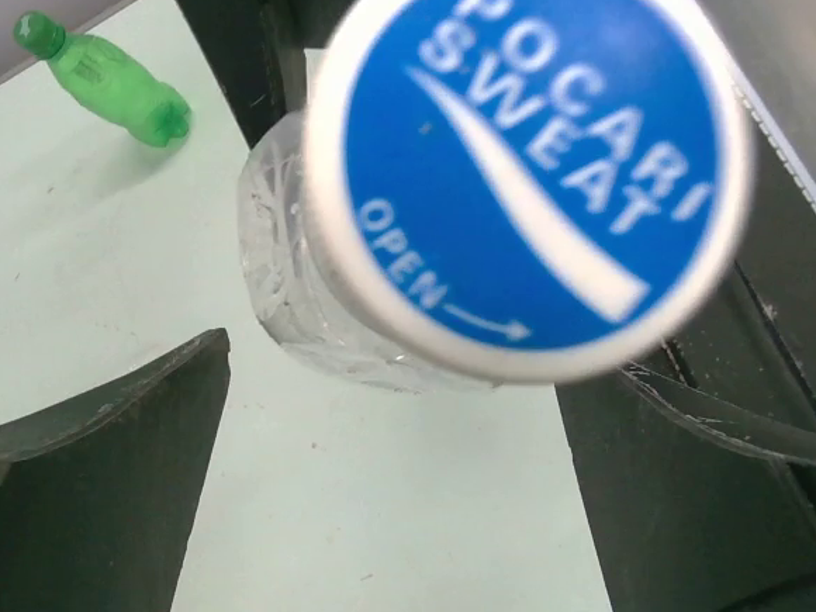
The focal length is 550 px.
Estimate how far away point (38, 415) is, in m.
0.089
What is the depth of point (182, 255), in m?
0.517
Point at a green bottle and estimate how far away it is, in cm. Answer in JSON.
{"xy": [92, 69], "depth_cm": 44.7}
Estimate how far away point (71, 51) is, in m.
0.430
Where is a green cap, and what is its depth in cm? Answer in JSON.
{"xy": [40, 34], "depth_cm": 40.8}
